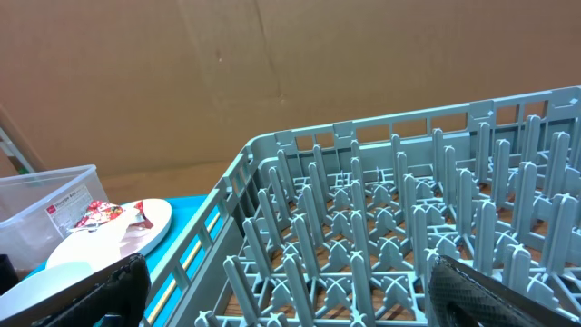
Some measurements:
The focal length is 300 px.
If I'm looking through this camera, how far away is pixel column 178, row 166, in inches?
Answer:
Approx. 29.4 inches.
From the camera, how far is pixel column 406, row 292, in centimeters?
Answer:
Approx. 25.4 centimeters.
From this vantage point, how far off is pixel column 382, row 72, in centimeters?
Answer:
Approx. 54.5 centimeters.
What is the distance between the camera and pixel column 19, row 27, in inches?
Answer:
Approx. 25.8 inches.
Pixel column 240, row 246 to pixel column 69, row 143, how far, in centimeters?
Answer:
Approx. 70.3 centimeters.
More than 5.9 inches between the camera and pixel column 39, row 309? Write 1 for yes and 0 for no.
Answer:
0
